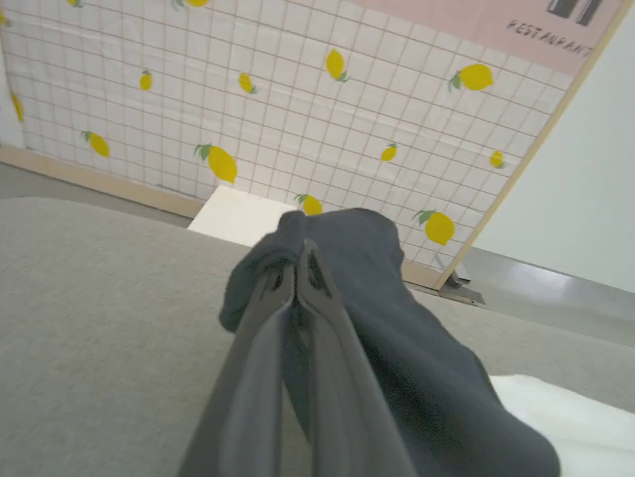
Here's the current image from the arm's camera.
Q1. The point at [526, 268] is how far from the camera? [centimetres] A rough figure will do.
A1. 122

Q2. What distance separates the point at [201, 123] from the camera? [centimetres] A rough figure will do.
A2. 78

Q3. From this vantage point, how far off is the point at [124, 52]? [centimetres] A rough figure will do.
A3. 69

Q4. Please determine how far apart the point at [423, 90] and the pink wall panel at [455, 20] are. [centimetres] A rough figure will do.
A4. 14

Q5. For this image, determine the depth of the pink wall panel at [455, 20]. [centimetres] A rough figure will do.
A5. 64

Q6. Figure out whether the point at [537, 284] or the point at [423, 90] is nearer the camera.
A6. point at [423, 90]

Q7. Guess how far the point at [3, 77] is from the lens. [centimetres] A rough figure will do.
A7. 72

